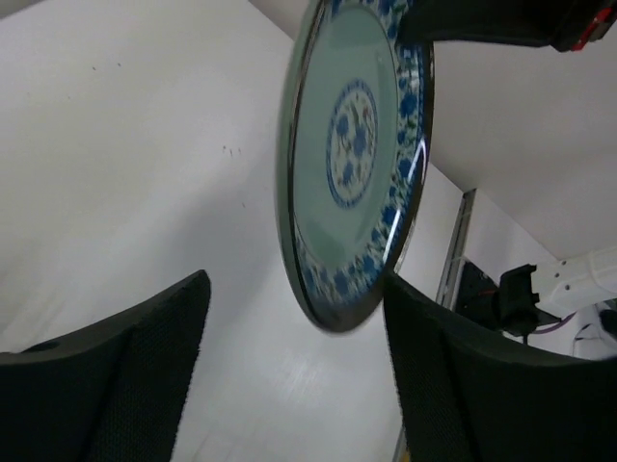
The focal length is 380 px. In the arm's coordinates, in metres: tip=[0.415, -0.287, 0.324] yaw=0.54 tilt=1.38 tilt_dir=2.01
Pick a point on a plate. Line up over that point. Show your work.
Plate: pixel (357, 115)
Where the gripper would land: (293, 276)
Error right in the picture ≈ 0.012 m
Error up in the picture ≈ 0.064 m
Picture right, in the arm's axes = (cos(yaw), sin(yaw)) = (cos(0.54), sin(0.54)) = (0.858, 0.514)
Picture up, in the arm's axes = (-sin(yaw), cos(yaw)) = (-0.514, 0.858)
Move = error right * picture right + error up * picture up = 0.012 * (0.858, 0.514) + 0.064 * (-0.514, 0.858) = (-0.023, 0.061) m
Target = tip + move = (0.415, -0.287) + (-0.023, 0.061) = (0.392, -0.226) m
Length of the move = sqrt((-0.023)^2 + 0.061^2) = 0.065 m
Lined up before moving (within 0.02 m)? 0.065 >= 0.02, so no
